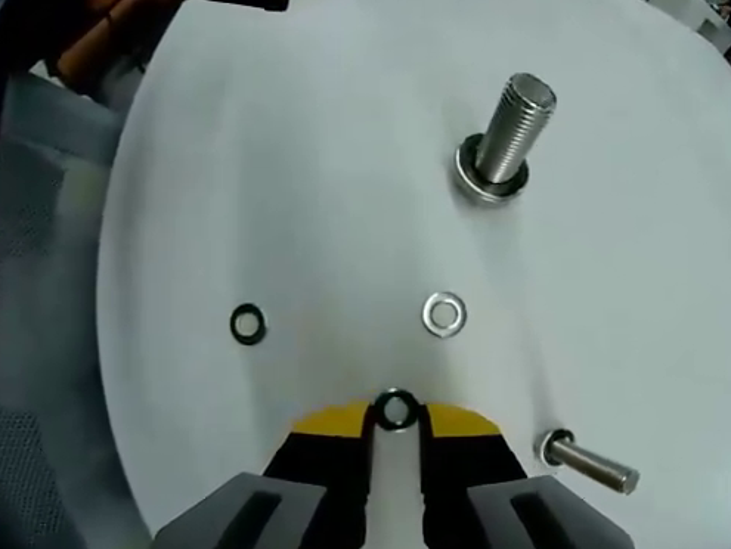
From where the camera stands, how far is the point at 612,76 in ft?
0.530

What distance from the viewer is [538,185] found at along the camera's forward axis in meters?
0.141

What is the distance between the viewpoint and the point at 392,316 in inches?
5.17

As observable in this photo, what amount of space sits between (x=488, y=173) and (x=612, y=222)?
87 millimetres

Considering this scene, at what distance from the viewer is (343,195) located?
146 millimetres

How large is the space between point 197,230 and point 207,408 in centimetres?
9.0

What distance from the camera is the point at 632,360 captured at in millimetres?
115

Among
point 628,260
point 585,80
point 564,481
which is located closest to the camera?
point 564,481

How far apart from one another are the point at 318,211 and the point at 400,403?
9.4 cm

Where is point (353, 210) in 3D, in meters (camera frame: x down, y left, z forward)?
(-0.030, 0.006, 0.144)

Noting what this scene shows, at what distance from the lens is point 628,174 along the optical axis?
139 millimetres

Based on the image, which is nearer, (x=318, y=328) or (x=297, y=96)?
(x=318, y=328)

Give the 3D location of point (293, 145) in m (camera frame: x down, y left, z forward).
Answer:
(-0.069, 0.040, 0.156)

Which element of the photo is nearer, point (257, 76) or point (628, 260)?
point (628, 260)

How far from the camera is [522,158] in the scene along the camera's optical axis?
10.8 cm

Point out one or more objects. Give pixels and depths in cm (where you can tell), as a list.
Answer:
- flat bottom ring [467,170]
- held washer [396,411]: 12.2 cm

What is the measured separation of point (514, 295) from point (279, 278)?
4.19 inches

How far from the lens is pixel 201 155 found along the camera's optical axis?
6.32 inches
